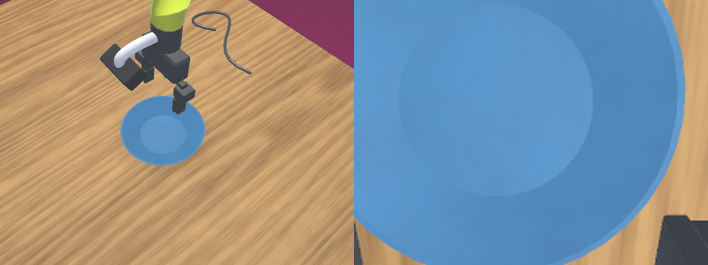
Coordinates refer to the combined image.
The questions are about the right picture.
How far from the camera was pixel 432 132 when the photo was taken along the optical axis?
7.84 inches

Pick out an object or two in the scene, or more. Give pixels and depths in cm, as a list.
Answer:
- plate [493,88]: 19.5 cm

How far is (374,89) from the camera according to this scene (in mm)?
187

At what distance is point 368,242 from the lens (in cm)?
21.8

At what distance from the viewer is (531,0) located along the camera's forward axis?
185 millimetres

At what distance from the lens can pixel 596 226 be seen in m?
0.201

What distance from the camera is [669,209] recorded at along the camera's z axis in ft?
0.731

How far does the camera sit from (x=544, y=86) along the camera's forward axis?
197 mm
